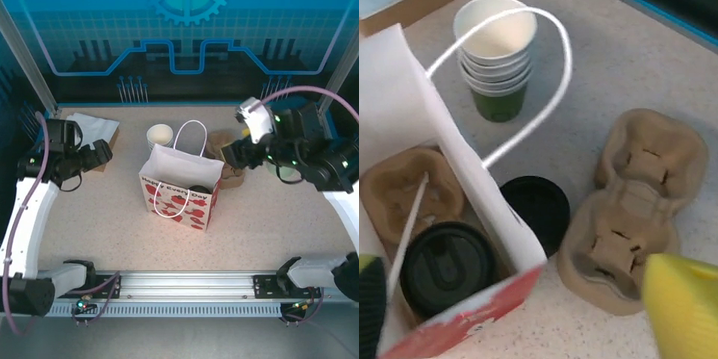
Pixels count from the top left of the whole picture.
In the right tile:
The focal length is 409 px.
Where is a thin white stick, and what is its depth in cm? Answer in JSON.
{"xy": [408, 228], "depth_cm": 40.4}
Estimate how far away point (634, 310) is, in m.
0.38
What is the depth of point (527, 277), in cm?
24.9
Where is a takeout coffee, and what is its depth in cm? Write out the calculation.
Position in the image: (446, 268)
Opposite edges: (401, 288), (488, 240)
Apparent span = √((488 - 401)² + (288 - 240)²) = 99 px
Actual span ≈ 8.6 cm
Depth = focal length · actual span / apparent span = 409 · 8.6 / 99 = 35.5 cm
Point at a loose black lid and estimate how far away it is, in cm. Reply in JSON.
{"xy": [535, 211], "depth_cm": 46.5}
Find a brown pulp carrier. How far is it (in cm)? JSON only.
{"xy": [410, 186], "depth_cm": 50.4}
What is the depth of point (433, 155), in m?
0.49
